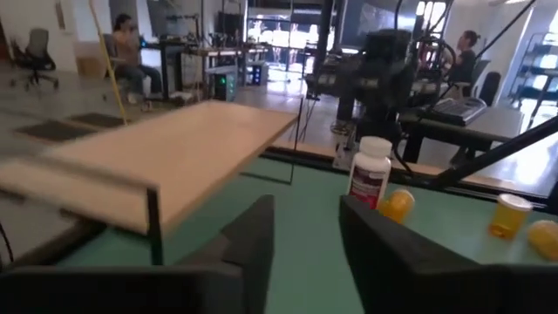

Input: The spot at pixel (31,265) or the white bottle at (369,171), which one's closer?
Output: spot at pixel (31,265)
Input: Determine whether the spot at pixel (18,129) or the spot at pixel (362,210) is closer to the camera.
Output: spot at pixel (362,210)
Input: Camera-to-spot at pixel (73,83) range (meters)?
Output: 4.91
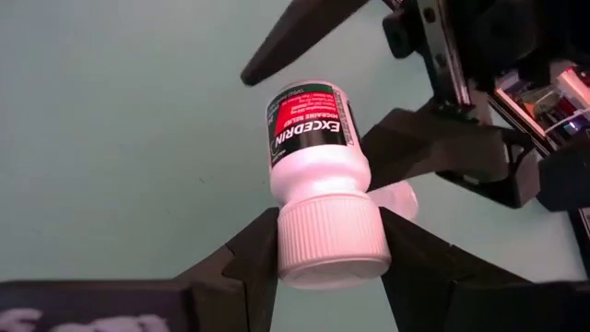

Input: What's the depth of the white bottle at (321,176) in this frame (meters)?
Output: 0.09
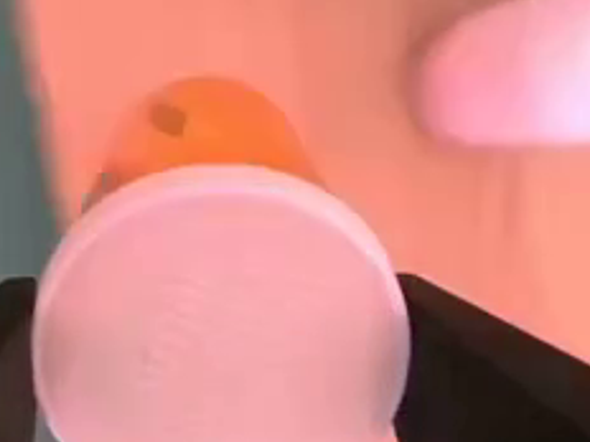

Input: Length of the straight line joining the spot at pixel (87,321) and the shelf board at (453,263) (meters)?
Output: 0.14
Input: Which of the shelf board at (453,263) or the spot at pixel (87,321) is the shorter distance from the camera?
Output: spot at pixel (87,321)
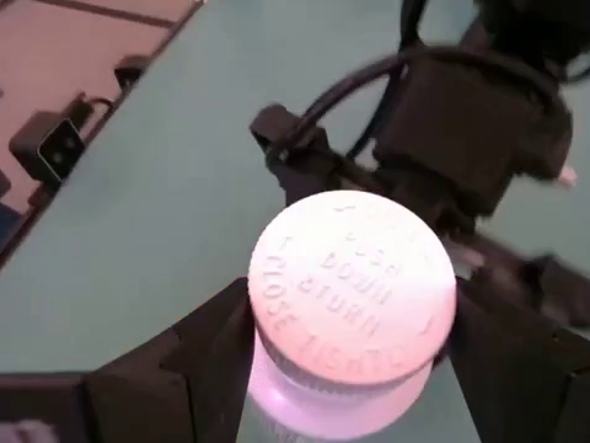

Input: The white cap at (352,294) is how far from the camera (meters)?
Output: 0.09
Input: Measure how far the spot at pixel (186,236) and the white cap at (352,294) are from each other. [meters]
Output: 0.26
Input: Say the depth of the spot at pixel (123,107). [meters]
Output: 0.40
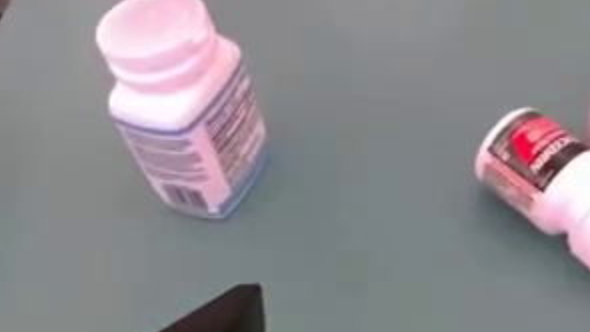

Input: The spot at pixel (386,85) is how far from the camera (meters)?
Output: 0.31
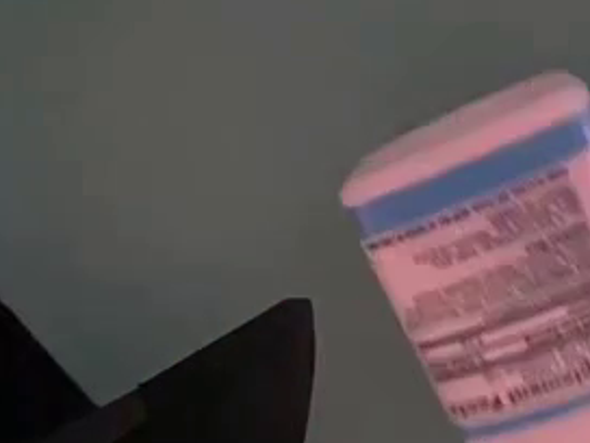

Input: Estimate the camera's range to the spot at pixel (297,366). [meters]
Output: 0.10
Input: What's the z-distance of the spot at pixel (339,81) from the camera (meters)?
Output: 0.16
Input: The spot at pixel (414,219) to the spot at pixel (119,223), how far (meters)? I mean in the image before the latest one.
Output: 0.13
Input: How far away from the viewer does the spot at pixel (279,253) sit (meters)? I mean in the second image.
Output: 0.09
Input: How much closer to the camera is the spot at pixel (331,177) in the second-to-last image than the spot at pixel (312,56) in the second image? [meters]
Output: 0.04
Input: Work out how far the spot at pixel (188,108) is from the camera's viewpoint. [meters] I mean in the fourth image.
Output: 0.41
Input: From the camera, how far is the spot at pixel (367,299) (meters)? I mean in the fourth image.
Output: 0.09
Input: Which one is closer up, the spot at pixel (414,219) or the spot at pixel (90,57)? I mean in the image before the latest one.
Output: spot at pixel (414,219)
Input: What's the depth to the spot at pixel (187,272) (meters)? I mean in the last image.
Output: 0.18
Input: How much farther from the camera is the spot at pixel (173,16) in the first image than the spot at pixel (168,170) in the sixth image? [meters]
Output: 3.93
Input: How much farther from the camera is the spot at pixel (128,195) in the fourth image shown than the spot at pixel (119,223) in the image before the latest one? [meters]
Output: 0.06
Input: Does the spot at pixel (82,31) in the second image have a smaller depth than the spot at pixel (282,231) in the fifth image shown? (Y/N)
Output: Y.
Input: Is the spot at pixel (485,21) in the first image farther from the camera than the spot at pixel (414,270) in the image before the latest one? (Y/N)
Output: Y.
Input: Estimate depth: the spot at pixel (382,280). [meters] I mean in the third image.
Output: 0.09
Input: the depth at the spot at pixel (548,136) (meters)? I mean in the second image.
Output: 0.56
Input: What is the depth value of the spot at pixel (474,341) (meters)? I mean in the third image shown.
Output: 0.09
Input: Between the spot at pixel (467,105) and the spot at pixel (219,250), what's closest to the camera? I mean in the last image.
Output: spot at pixel (467,105)
